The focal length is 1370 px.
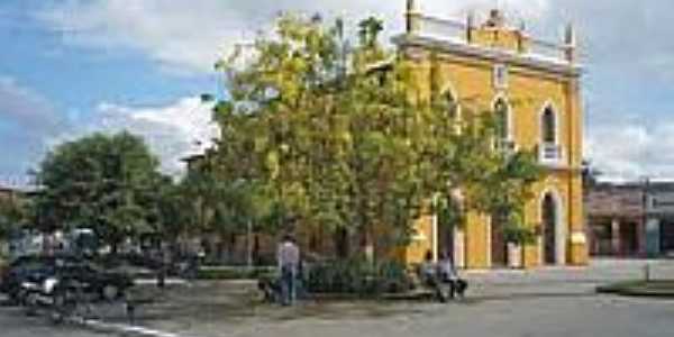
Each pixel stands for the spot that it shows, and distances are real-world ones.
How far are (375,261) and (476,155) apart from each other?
4.23 m

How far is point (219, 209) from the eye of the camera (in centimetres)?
4700

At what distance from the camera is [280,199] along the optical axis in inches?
1236

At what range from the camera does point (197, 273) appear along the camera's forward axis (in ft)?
179

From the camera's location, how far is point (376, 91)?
32219 mm

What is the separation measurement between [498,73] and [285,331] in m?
35.2

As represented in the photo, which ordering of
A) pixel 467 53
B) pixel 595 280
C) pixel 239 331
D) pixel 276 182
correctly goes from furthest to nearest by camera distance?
1. pixel 467 53
2. pixel 595 280
3. pixel 276 182
4. pixel 239 331

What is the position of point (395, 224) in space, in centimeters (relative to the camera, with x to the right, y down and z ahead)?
(145, 137, 3378)

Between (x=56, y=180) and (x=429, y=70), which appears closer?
(x=429, y=70)

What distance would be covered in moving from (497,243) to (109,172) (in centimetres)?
1744

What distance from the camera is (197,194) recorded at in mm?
48781

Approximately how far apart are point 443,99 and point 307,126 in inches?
166

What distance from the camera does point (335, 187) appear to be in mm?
31938

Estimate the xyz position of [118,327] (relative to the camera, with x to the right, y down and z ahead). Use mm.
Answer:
(-4309, 3135, 27094)

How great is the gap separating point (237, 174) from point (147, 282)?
17.0 m

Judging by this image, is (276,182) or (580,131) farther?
(580,131)

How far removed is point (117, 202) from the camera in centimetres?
5966

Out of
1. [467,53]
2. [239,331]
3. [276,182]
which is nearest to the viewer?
[239,331]

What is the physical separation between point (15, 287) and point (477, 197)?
12883 millimetres

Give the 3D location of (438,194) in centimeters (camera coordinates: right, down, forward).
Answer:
(248, 64, 3356)

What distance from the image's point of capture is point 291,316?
29016 mm

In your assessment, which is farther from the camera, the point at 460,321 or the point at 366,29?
the point at 366,29

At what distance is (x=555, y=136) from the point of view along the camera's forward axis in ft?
203
